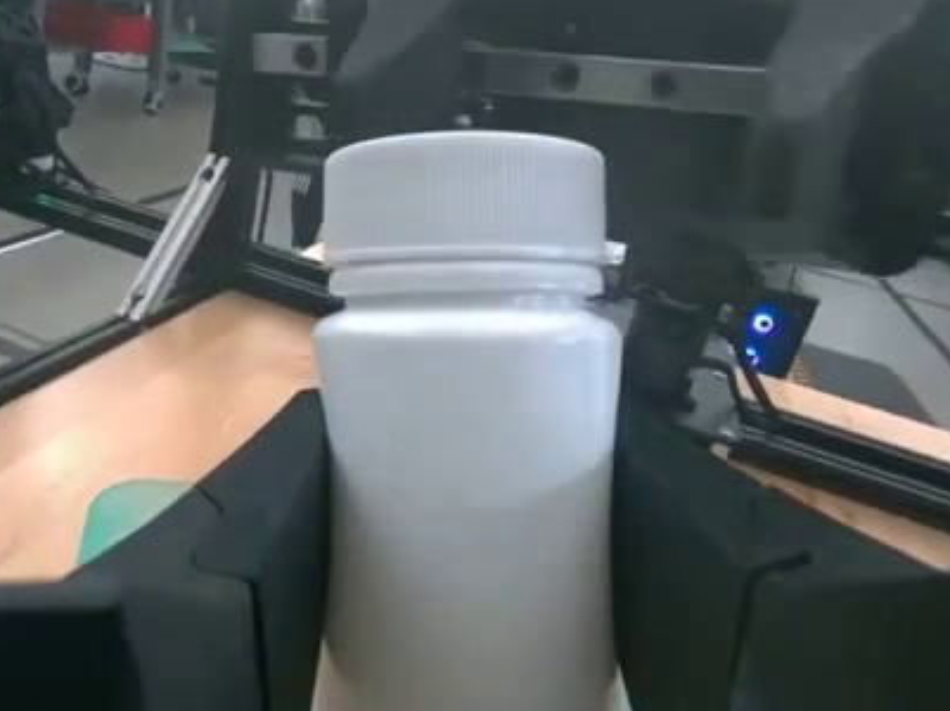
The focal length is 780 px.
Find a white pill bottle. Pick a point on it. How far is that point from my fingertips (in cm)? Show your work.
Where the fingertips would meet: at (458, 441), depth ≈ 10.9 cm
White pill bottle: at (470, 404), depth ≈ 8.3 cm
Ahead = object depth - fingertip depth = 8.3 - 10.9 = -2.6 cm
Right of the fingertips ≈ -0.1 cm
Down from the fingertips ≈ -0.8 cm
Distance = √(ahead² + right² + down²) = √((-2.6)² + (-0.1)² + (-0.8)²) = 2.7 cm
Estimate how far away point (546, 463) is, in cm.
8.3
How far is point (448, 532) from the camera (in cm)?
8.3
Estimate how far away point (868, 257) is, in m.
0.14
